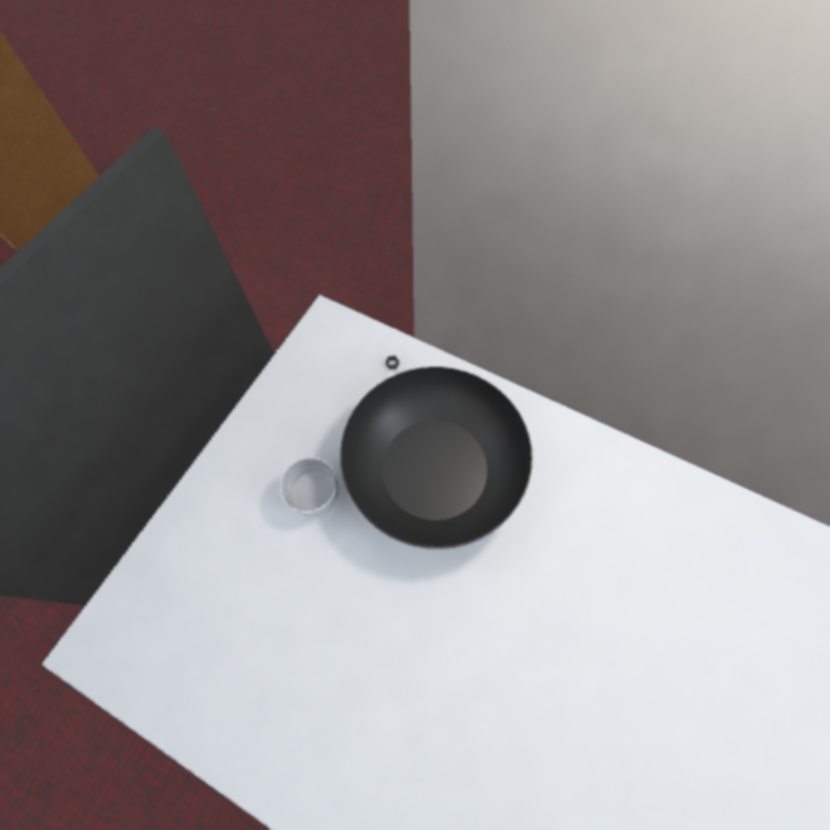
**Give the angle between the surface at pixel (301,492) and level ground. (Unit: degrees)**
1

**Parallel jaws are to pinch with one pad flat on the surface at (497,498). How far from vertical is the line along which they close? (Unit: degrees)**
42

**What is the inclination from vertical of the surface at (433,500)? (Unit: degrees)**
90

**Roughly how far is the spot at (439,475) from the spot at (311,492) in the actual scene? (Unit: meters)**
0.174

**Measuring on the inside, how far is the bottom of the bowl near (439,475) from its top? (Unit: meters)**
0.071

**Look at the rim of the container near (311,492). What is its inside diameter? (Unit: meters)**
0.069

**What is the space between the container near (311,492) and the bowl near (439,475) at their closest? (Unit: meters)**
0.013

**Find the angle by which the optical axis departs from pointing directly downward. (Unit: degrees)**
24

